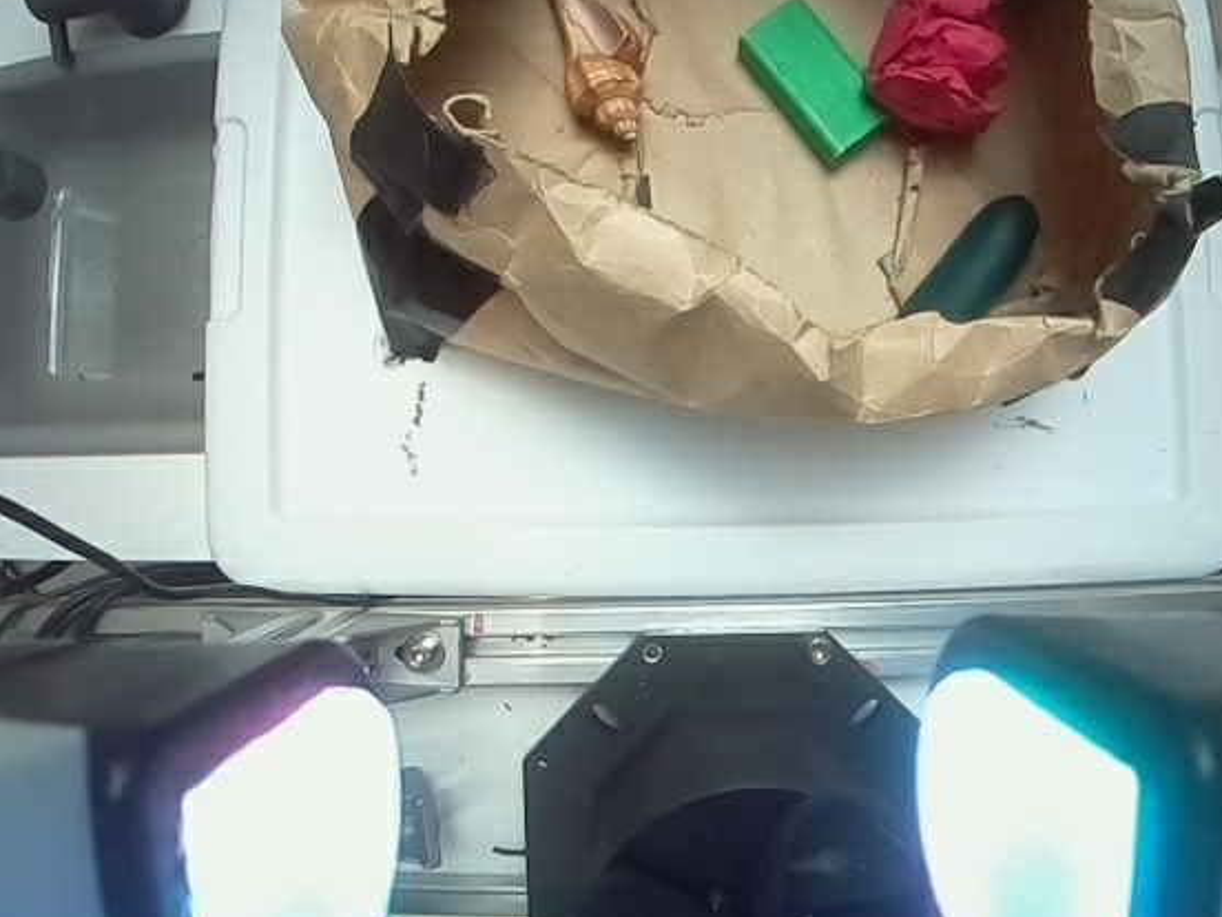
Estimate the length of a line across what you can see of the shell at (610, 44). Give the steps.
True size ≈ 3.0 cm
Opposite edges: (563, 54), (639, 39)
Size in the image = √((639 - 563)² + (54 - 39)²) = 77 px
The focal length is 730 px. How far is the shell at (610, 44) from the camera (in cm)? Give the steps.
Distance from the camera = focal length × true size / size in the image = 730 × 3.0 / 77 = 28.4 cm
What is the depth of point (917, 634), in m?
0.281
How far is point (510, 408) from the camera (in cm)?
28.2
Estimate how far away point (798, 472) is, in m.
0.280
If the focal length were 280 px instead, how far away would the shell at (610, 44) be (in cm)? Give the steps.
Distance from the camera = focal length × true size / size in the image = 280 × 3.0 / 77 = 10.9 cm
